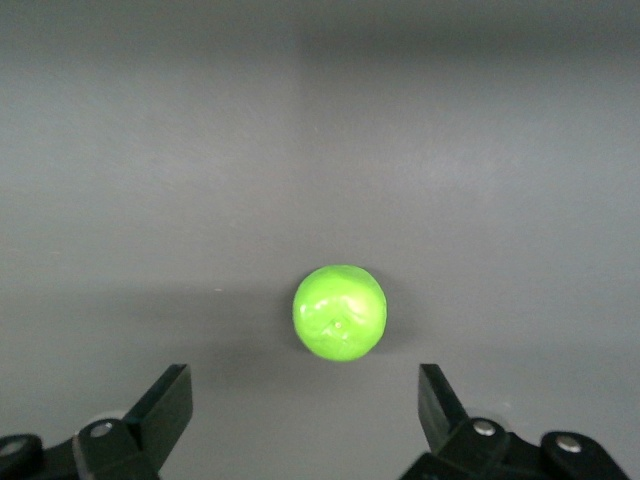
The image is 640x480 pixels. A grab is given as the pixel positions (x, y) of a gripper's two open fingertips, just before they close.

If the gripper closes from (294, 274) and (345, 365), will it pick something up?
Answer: Yes

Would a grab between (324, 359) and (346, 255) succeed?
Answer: Yes

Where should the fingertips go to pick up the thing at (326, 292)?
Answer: [[283, 306], [393, 311]]

